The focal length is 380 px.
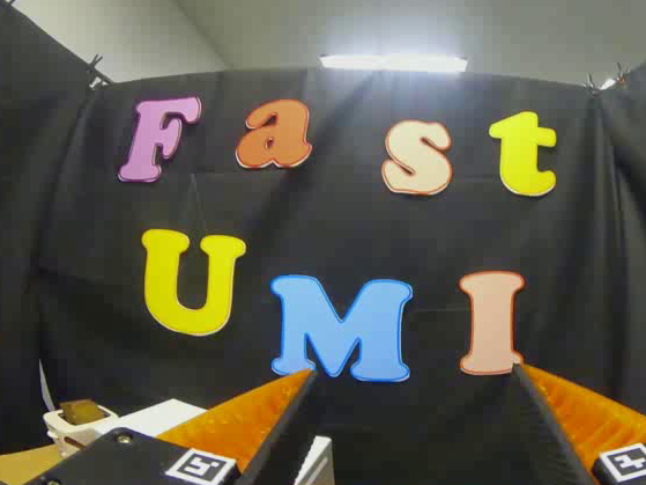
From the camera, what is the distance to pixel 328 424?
81.2cm

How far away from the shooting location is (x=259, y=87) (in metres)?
1.077

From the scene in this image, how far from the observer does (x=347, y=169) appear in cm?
95.6

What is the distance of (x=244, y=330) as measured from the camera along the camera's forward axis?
90.9 cm

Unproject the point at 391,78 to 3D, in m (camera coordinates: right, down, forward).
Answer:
(0.188, -0.571, 1.018)

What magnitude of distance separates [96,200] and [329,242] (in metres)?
0.816

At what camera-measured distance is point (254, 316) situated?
2.986 ft

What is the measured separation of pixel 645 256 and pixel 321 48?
2.728 metres

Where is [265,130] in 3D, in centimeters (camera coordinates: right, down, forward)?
(-18.0, -36.2, 102.6)

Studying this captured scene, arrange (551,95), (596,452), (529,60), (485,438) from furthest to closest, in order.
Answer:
1. (529,60)
2. (551,95)
3. (485,438)
4. (596,452)

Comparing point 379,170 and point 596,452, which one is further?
point 379,170

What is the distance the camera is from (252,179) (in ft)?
3.265

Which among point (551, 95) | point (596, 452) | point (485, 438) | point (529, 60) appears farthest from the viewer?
point (529, 60)

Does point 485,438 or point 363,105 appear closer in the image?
point 485,438

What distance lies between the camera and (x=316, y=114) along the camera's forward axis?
3.333 feet

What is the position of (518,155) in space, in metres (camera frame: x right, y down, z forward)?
(0.524, -0.268, 0.877)

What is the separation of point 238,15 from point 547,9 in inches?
84.61

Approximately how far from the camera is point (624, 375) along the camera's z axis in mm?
569

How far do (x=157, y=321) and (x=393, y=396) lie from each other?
66.7 centimetres

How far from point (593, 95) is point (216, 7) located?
2.514m

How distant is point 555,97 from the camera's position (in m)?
0.900

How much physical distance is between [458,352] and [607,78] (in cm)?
111.9
